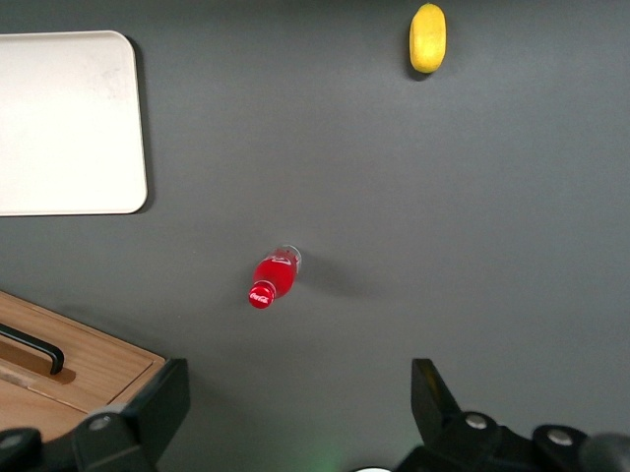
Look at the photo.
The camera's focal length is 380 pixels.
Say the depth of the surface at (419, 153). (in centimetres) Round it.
57 cm
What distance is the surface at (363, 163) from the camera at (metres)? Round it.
0.58 m
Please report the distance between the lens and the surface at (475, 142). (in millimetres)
566 mm
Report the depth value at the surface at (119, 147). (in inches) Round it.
23 in
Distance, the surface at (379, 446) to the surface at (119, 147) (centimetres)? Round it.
65 cm
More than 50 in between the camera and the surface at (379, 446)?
Nope
